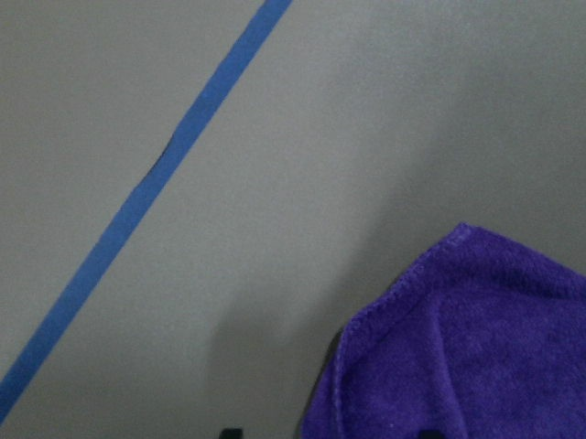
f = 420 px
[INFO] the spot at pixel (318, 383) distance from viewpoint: 17.5cm.
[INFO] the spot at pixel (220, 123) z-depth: 17.7cm.
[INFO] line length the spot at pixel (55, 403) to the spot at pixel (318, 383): 10.9cm.
